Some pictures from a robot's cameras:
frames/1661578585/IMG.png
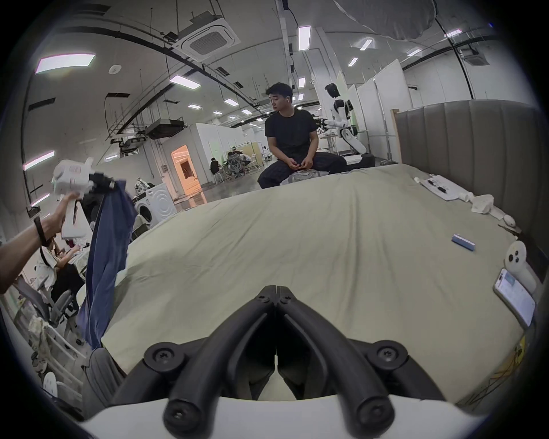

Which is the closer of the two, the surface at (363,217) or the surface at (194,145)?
The surface at (363,217)
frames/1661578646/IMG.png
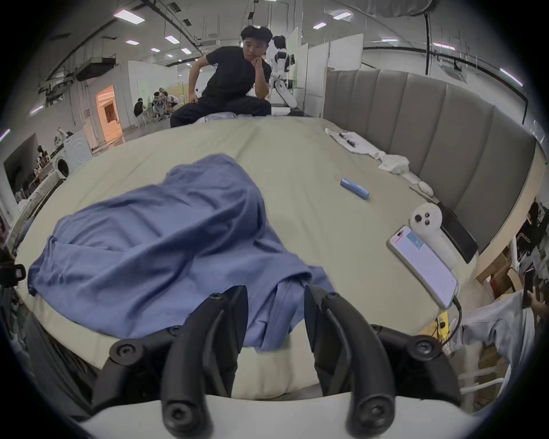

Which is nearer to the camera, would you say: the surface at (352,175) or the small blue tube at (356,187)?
The small blue tube at (356,187)
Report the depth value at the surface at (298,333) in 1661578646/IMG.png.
0.4 ft
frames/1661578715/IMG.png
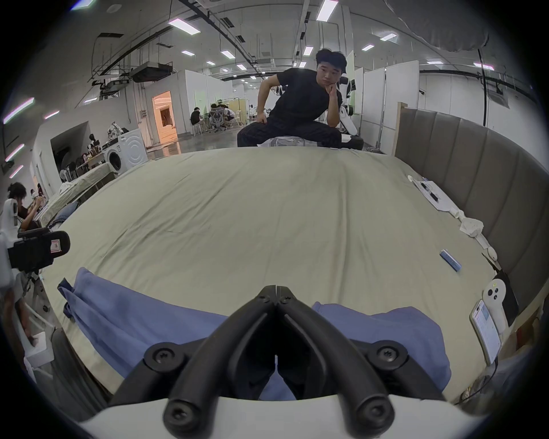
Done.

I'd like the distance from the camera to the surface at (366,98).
8.7 ft
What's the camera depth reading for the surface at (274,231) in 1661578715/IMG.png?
1.0 ft
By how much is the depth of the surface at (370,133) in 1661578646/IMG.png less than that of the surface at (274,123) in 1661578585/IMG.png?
2.7 ft
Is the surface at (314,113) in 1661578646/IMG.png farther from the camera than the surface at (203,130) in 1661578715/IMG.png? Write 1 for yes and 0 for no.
0
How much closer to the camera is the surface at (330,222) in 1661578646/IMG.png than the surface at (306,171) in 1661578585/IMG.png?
3.8 ft
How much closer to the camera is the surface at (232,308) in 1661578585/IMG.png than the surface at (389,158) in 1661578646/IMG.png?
0.4 ft
